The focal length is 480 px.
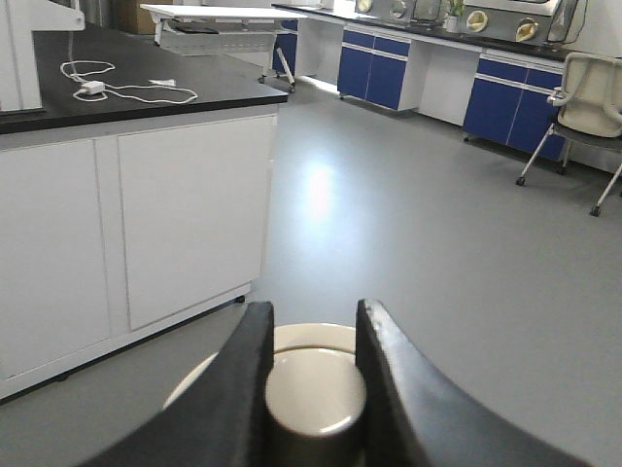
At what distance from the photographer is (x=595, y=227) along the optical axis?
9.020 ft

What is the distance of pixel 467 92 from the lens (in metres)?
4.228

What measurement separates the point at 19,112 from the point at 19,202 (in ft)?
0.667

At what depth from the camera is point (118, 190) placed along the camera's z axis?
1.259 meters

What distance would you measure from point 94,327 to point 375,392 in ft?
4.821

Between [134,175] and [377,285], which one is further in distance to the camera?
[377,285]

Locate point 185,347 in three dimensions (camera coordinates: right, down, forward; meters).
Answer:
(-0.407, 0.426, 1.576)

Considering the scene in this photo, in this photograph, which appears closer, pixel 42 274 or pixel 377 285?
pixel 42 274

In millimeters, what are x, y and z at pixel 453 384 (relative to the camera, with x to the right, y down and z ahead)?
(23, 27, 78)

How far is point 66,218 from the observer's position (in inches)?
47.10

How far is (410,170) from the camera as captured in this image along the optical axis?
3290mm

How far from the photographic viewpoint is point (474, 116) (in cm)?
388.8

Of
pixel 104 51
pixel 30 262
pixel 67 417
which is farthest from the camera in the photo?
pixel 104 51

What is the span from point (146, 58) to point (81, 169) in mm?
768

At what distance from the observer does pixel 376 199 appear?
2.808 m

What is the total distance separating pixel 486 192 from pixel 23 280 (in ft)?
8.683

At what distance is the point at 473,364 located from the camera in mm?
1650

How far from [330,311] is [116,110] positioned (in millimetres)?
1058

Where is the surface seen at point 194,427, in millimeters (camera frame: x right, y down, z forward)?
(-16, 29, 68)

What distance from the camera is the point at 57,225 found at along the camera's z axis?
1188 millimetres

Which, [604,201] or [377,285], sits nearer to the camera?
[377,285]

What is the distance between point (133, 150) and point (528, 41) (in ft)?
11.025

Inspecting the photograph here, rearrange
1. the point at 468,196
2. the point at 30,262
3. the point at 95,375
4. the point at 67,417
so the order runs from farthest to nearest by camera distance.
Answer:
the point at 468,196 → the point at 95,375 → the point at 67,417 → the point at 30,262
